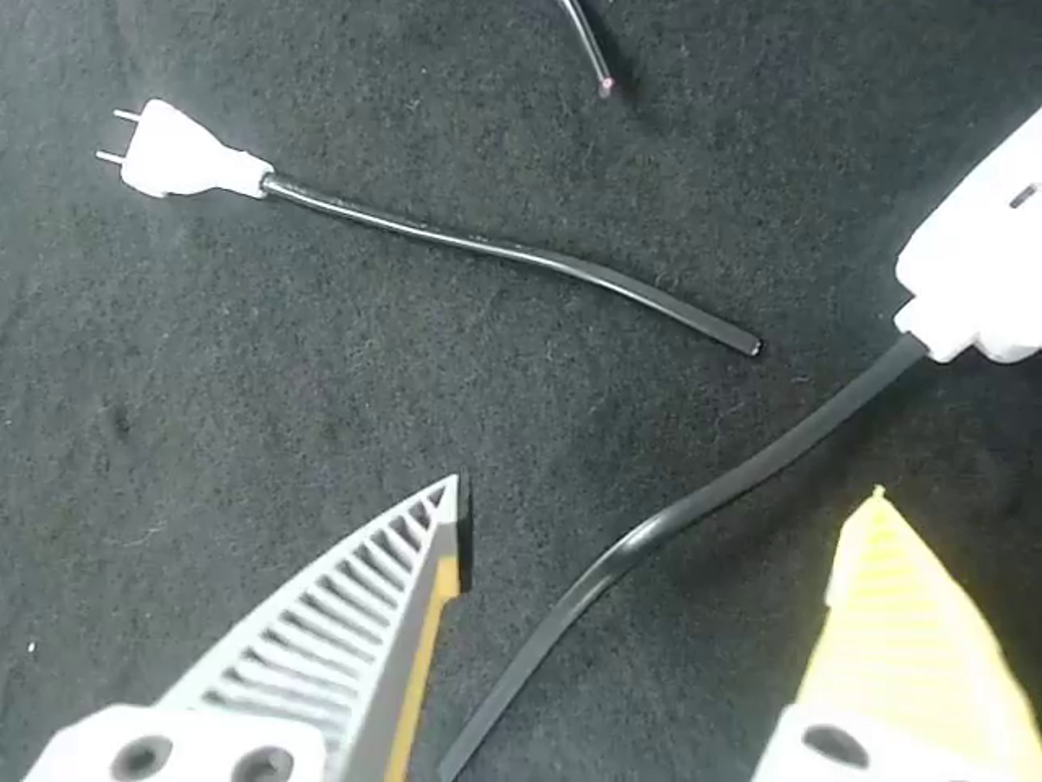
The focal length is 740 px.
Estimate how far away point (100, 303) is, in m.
0.206
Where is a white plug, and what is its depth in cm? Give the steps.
Location: (175, 155)
Edge pixels: (164, 196), (204, 129)
Size in pixels = √((204 - 164)² + (196 - 129)²) = 78 px
Real size ≈ 2.1 cm
Distance = focal length × real size / size in pixels = 740 × 2.1 / 78 = 19.9 cm
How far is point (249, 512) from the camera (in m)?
0.181
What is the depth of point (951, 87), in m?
0.148
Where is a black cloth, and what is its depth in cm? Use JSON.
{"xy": [236, 375], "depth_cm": 18.9}
